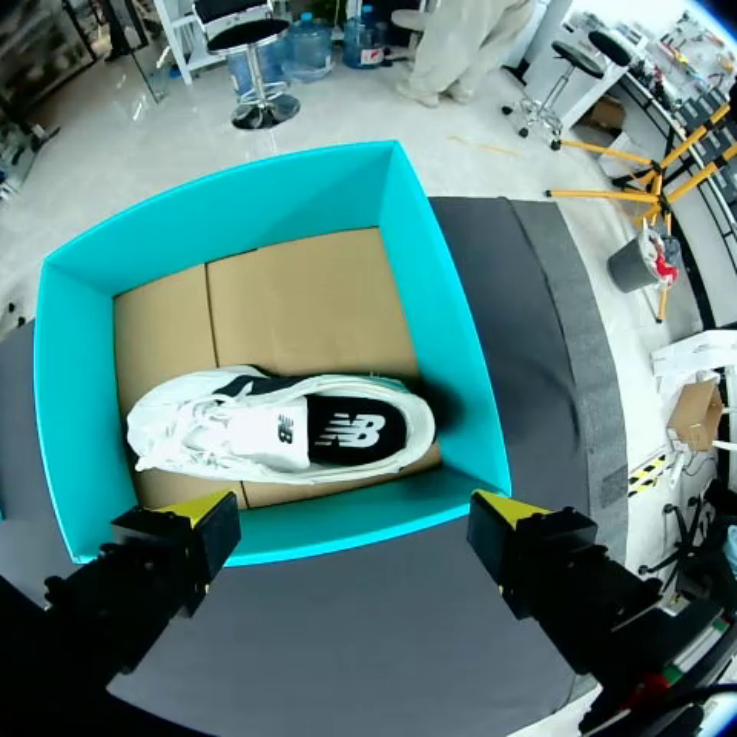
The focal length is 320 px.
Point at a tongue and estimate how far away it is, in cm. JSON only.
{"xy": [267, 436], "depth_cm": 22.9}
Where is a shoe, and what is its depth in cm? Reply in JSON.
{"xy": [237, 423], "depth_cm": 23.2}
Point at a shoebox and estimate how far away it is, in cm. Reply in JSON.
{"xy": [303, 261], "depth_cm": 34.2}
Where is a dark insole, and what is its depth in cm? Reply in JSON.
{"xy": [353, 430], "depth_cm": 27.9}
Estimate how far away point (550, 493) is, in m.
0.33
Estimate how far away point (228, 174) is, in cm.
21.1
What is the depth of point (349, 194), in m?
0.28
